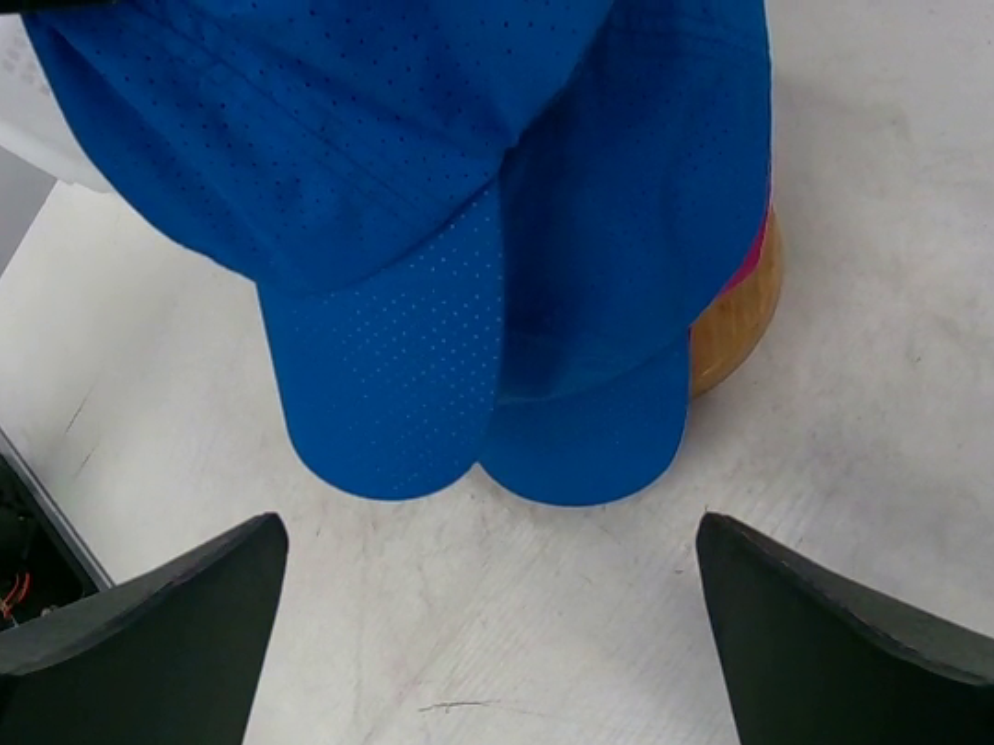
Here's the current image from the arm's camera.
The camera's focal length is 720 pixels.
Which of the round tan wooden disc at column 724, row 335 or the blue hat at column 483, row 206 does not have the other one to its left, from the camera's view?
the blue hat
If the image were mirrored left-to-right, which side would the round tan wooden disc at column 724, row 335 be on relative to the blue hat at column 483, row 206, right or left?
left
